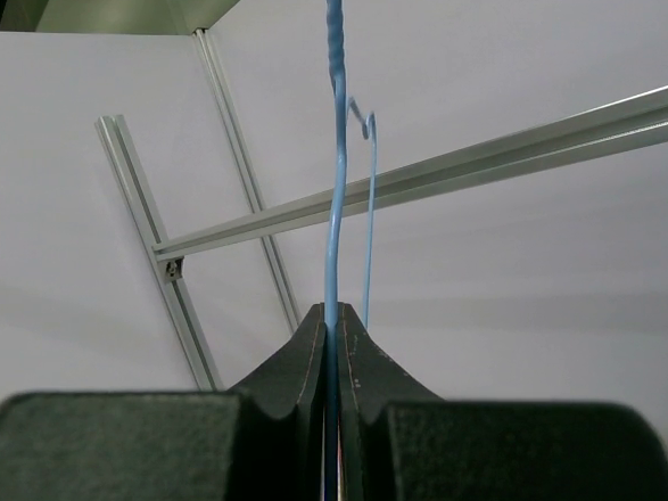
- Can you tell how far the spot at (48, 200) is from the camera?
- Depth: 77.2 cm.
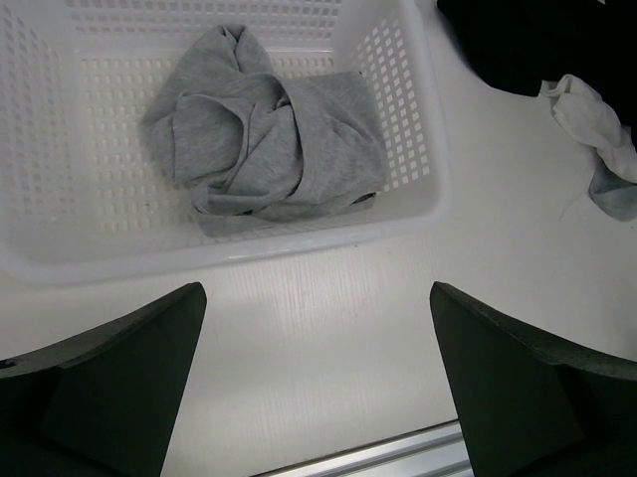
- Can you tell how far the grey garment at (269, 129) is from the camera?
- Depth: 32.1 cm.
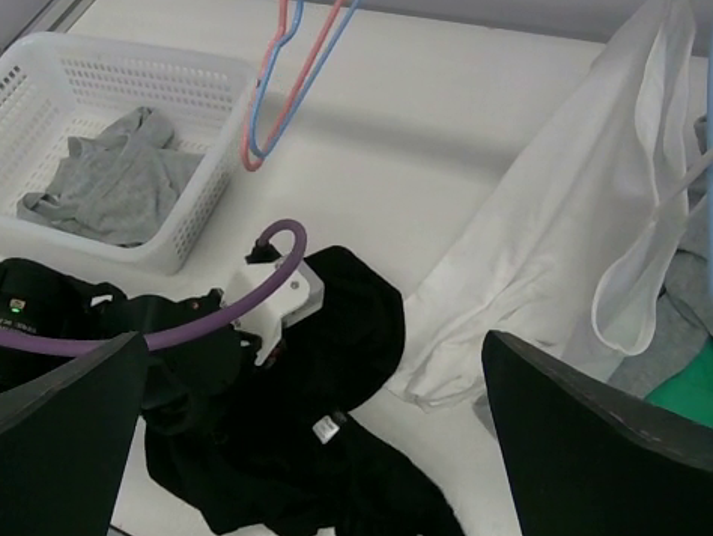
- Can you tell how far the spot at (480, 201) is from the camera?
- Depth: 63.6 cm.
